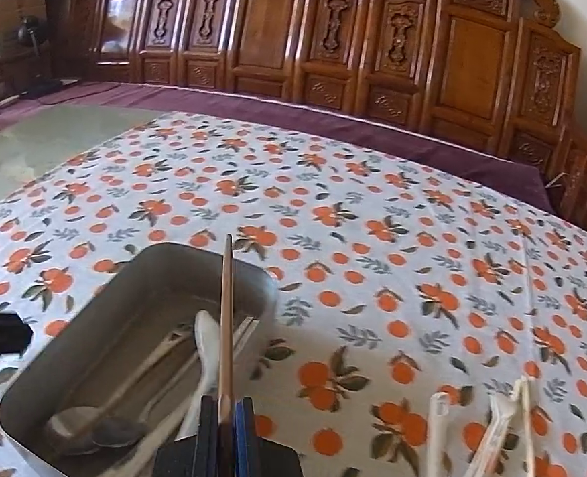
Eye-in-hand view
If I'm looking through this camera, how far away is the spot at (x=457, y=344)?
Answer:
~353 mm
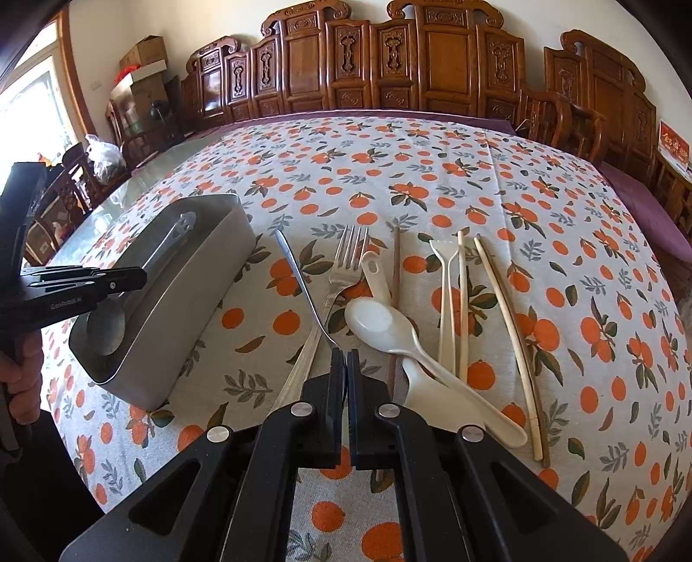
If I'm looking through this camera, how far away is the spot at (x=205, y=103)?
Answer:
~1286 mm
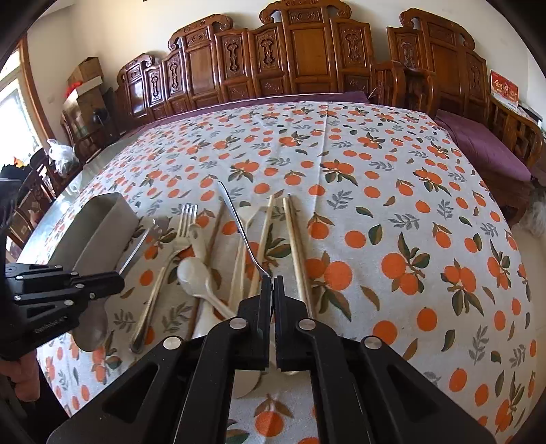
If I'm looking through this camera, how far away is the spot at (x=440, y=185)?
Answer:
~221 mm
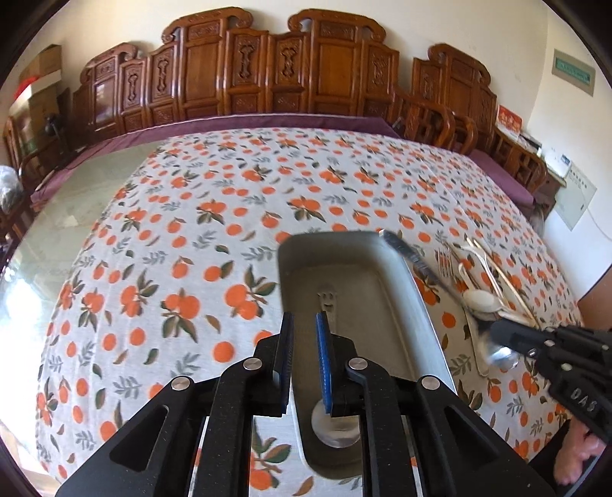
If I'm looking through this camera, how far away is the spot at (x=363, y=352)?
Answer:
~206 mm
